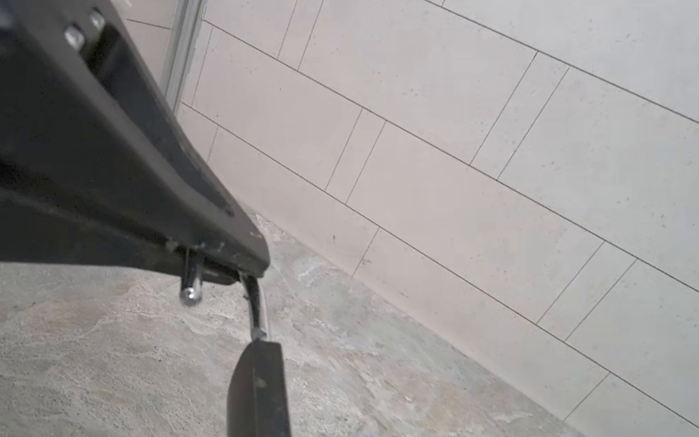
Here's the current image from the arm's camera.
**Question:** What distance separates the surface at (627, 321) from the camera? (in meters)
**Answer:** 0.634 meters.

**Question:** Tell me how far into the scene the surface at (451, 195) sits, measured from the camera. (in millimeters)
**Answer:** 680 millimeters.

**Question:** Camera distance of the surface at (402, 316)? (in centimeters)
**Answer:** 67.0 centimeters.

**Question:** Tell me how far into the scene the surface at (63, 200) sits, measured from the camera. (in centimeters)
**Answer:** 8.3 centimeters.

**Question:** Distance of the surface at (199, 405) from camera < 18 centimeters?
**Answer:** No.

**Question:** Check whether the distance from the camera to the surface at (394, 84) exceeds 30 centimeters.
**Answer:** Yes.

